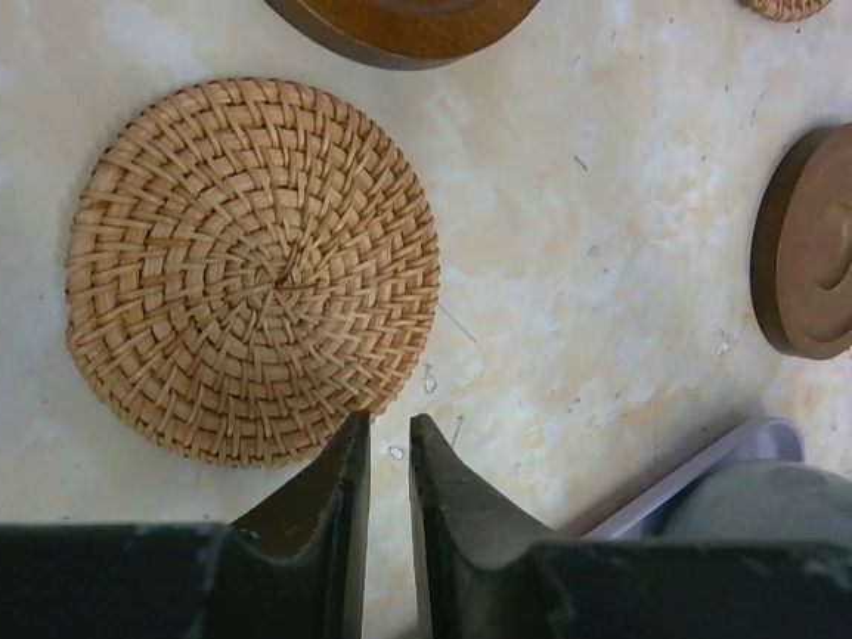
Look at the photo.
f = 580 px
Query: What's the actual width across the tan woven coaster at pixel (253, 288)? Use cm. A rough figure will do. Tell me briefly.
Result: It's about 10 cm across.
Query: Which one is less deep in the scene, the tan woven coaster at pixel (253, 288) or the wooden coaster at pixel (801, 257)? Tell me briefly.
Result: The tan woven coaster is closest.
